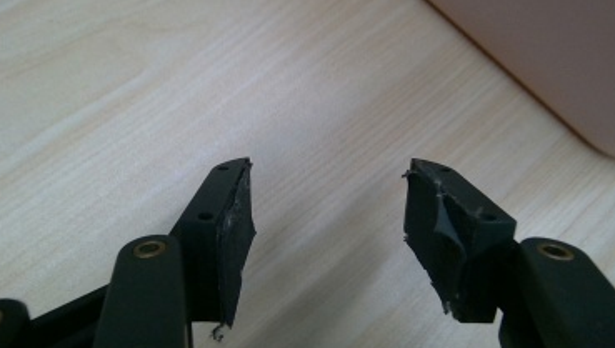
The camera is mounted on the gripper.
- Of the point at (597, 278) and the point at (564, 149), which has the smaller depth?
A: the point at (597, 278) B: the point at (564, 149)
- A
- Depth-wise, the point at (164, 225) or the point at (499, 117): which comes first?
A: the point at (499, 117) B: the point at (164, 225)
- B
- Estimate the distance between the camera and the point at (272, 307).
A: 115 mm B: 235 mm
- A
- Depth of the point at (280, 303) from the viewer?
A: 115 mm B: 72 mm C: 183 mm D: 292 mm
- A
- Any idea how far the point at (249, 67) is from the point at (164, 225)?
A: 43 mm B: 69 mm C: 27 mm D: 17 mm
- B
